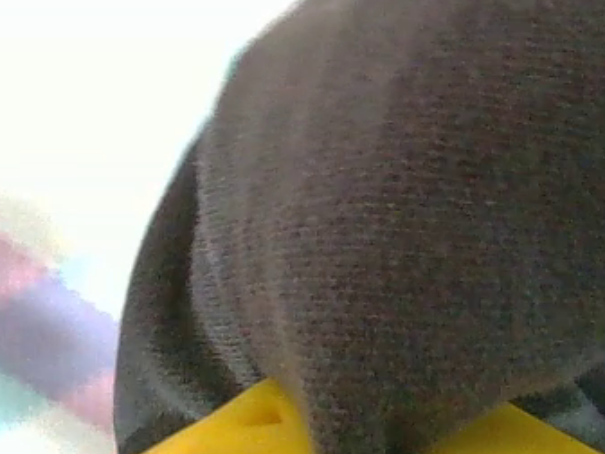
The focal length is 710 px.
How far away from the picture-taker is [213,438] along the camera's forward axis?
0.08 metres

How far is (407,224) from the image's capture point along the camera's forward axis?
0.06 metres

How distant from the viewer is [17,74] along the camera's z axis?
332 millimetres

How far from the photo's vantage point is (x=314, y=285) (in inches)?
2.56

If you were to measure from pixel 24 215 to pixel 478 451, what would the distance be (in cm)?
35.6

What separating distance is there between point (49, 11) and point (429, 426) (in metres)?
0.29

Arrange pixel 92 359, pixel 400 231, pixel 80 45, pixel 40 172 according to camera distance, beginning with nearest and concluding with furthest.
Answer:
pixel 400 231, pixel 80 45, pixel 40 172, pixel 92 359

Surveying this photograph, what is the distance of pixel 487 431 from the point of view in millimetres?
76

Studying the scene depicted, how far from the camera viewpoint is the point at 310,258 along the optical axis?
0.214 feet

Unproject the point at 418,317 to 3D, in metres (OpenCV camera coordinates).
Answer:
(0.010, 0.008, 0.063)

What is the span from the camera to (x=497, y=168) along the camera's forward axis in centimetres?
6.1

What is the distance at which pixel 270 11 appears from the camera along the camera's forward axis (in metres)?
0.32

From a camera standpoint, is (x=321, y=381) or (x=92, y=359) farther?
(x=92, y=359)

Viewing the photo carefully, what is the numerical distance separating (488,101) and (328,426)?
0.03 meters

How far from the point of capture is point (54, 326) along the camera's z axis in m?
0.45

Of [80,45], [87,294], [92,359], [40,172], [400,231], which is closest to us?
[400,231]

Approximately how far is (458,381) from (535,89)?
0.03 meters

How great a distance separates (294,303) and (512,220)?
0.070ft

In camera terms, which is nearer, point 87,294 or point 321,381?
point 321,381

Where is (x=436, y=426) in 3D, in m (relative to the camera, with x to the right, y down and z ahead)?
(0.013, 0.019, 0.070)

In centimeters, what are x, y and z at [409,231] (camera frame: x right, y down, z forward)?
(0.9, 0.0, 6.2)

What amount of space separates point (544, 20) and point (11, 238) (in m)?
0.38
